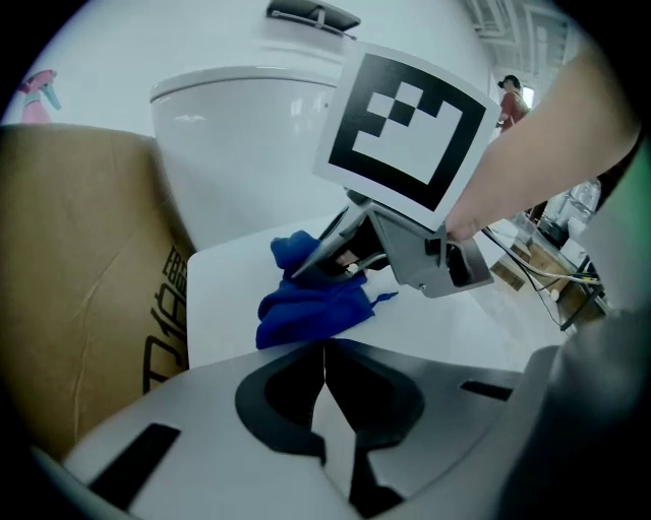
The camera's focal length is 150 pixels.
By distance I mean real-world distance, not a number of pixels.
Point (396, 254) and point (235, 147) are 27.5 cm apart.
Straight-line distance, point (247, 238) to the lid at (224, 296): 11.3 cm.
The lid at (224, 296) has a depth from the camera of 17.5 cm.
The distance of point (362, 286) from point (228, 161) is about 28.2 cm.
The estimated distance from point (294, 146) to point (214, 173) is 14.5 cm.
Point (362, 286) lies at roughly 19.9 cm from the camera.
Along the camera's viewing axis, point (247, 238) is 24.9 cm out.
